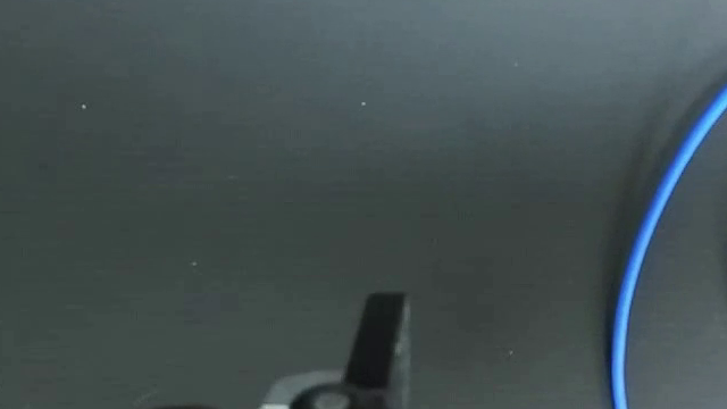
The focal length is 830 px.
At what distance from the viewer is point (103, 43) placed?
37.6 centimetres

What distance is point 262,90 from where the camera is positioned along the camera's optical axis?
36.5 centimetres

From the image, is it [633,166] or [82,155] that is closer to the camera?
[633,166]

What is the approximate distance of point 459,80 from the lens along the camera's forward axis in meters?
0.342

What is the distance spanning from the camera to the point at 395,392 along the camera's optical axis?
0.132 meters

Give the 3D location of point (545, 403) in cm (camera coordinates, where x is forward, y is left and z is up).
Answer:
(38.5, -8.6, -9.5)

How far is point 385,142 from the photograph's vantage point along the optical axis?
36.0 centimetres

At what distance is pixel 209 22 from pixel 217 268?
4.46 inches

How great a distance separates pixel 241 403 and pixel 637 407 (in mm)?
195

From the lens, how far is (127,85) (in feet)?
1.246

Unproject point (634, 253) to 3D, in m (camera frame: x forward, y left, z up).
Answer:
(0.343, -0.115, -0.021)

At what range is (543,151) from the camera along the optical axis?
1.127 feet

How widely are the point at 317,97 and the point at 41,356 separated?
0.204 m

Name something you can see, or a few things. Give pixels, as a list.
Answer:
- cable strand [619, 342]

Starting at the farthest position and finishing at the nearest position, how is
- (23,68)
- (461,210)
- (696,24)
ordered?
(23,68)
(461,210)
(696,24)

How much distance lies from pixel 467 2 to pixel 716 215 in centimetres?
13.6

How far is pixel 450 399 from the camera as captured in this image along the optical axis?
397 millimetres

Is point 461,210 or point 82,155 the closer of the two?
point 461,210
